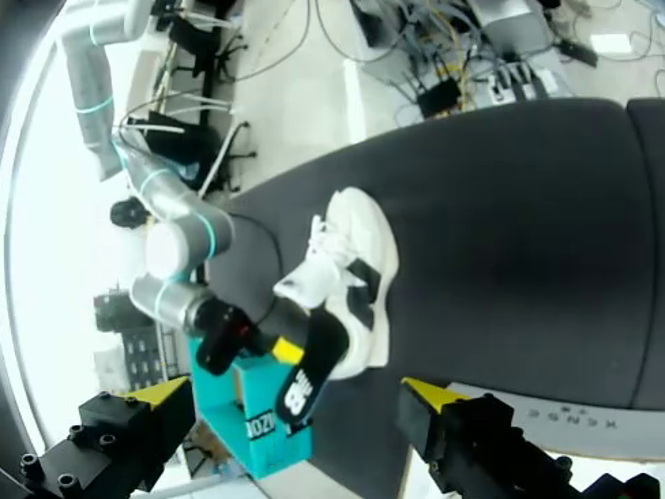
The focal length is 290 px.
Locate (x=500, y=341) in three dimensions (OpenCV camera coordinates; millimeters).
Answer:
(214, 108, 303)

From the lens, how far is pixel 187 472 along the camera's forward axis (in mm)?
2325

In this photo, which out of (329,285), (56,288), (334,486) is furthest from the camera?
(56,288)

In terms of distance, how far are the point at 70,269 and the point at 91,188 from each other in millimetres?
917

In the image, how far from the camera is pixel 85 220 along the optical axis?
2.227m

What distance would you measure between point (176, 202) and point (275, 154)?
169.0cm

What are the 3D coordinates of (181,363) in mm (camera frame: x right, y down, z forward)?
(-1772, 1339, 2884)

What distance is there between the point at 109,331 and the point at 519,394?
299.1cm

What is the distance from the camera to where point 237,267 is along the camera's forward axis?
2.713 ft

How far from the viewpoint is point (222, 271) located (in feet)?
3.008

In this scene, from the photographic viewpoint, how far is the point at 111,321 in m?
2.053

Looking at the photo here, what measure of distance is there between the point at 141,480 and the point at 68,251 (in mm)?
3369

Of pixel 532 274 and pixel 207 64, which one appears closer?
pixel 532 274

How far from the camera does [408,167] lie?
408 millimetres

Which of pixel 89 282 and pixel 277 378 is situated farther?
pixel 89 282

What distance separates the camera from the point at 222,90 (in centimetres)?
293.2

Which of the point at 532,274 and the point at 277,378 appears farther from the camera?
the point at 277,378

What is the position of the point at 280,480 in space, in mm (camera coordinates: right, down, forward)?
(-452, 2260, 2123)

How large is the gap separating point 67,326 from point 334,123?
3199 millimetres

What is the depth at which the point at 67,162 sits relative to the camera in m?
2.059

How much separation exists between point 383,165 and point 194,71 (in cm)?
335.3

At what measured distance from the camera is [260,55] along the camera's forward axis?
2.307 metres

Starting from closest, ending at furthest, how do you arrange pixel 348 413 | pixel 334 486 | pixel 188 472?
pixel 348 413 < pixel 334 486 < pixel 188 472
